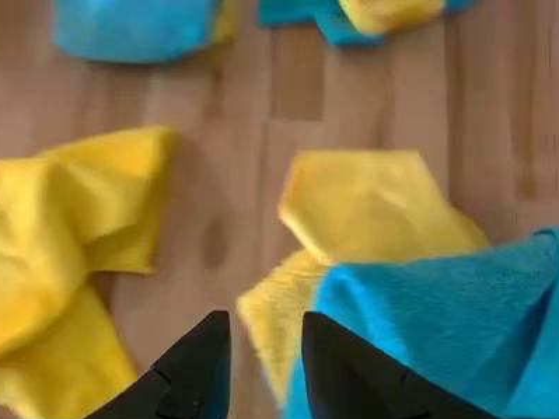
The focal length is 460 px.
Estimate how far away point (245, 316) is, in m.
0.260
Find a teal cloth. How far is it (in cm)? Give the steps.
Pixel: (107, 30)
Endpoints: (53, 31), (212, 31)
Apparent size = 212 − 53 = 159 px
Actual size ≈ 12.3 cm
Distance = focal length × actual size / apparent size = 460 × 12.3 / 159 = 35.6 cm
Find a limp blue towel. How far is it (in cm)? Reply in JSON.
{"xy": [481, 317], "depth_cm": 20.1}
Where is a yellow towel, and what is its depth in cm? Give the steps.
Pixel: (364, 209)
Endpoints: (241, 318), (428, 173)
Apparent size = √((428 − 241)² + (318 − 173)²) = 237 px
Actual size ≈ 13.9 cm
Distance = focal length × actual size / apparent size = 460 × 13.9 / 237 = 27.0 cm
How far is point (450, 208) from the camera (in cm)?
25.9
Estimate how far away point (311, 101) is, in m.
0.338
